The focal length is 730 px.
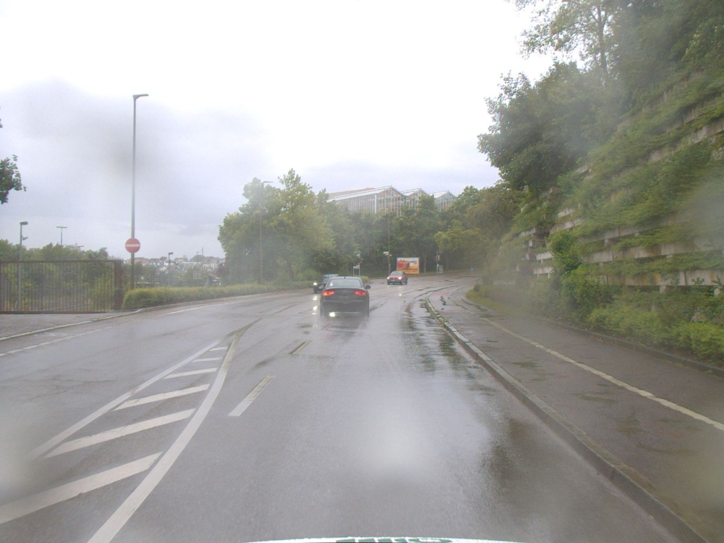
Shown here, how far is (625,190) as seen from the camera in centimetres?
1827

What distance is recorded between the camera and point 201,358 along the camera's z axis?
1236 centimetres

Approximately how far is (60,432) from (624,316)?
37.8 feet

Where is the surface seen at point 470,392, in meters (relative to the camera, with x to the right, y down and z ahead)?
(1.36, 1.44, 9.17)

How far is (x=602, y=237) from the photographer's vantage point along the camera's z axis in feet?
65.2

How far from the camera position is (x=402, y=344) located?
15.1m

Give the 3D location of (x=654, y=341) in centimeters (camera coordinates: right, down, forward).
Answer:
(514, 118, 1290)

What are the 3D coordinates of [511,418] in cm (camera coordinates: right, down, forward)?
(154, 144, 753)

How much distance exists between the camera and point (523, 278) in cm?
3279

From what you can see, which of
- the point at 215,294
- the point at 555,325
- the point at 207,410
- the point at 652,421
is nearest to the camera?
the point at 652,421

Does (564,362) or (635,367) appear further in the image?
(564,362)

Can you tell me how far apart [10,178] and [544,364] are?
50.3 feet

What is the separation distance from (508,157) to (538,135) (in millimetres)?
1758

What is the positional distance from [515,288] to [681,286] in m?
20.0

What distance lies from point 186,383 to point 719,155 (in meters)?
10.3

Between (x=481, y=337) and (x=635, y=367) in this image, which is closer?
(x=635, y=367)

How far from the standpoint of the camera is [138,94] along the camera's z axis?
29.6 metres

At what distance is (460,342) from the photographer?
15741 mm

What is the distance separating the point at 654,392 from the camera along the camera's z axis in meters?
8.39

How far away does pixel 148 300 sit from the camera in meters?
28.1

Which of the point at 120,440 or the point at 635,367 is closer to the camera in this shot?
the point at 120,440

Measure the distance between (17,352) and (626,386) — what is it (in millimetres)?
9748

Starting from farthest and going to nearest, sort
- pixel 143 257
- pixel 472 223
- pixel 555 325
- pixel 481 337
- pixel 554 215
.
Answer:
pixel 472 223 → pixel 554 215 → pixel 143 257 → pixel 555 325 → pixel 481 337
